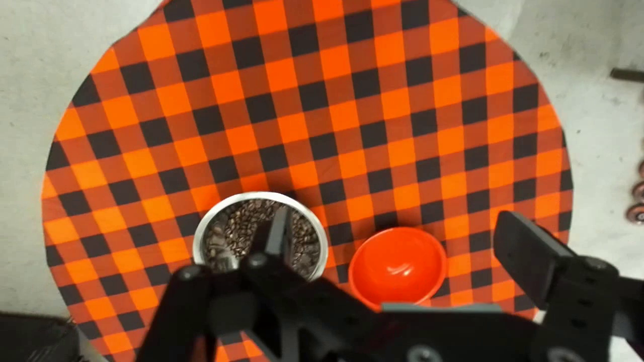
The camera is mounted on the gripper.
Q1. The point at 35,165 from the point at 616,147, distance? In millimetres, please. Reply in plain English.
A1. The distance of the point at 35,165 from the point at 616,147 is about 2113 mm.

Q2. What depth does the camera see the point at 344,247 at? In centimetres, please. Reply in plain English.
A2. The point at 344,247 lies at roughly 64.0 cm from the camera.

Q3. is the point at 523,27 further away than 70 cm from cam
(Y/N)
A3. Y

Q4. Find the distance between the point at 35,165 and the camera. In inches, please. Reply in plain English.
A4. In this image, the depth of the point at 35,165 is roughly 51.4 in.

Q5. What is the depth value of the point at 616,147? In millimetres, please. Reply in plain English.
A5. Looking through the camera, the point at 616,147 is about 1380 mm away.

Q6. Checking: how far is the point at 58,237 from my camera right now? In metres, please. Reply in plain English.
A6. From the viewpoint of this photo, the point at 58,237 is 0.605 m away.

